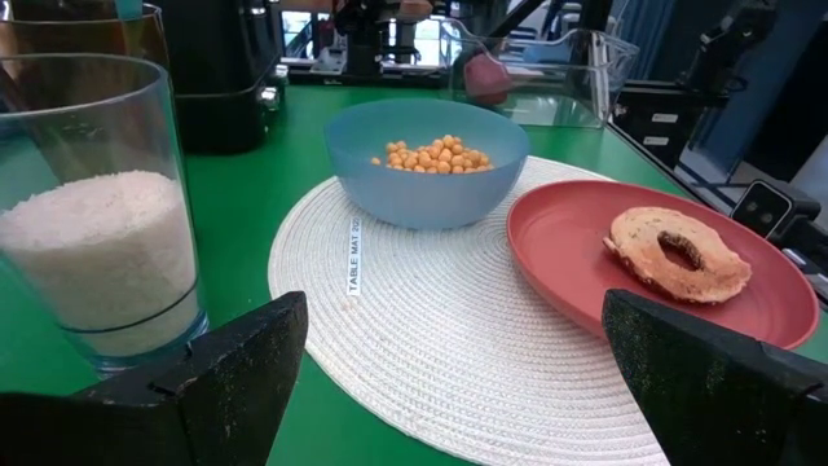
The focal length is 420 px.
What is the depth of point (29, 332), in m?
0.25
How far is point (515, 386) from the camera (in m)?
0.23
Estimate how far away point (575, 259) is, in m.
0.32
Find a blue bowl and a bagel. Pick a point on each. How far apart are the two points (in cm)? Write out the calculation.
Blue bowl: pixel (423, 201), depth: about 30.8 cm
Bagel: pixel (648, 228), depth: about 32.4 cm
Offset across the image: about 17.7 cm
Depth offset = 32.4 - 30.8 = 1.6 cm
Distance = sqrt(offset across the image^2 + depth offset^2) = sqrt(17.7^2 + 1.6^2) = 17.8 cm
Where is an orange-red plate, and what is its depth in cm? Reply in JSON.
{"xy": [564, 212], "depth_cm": 36.4}
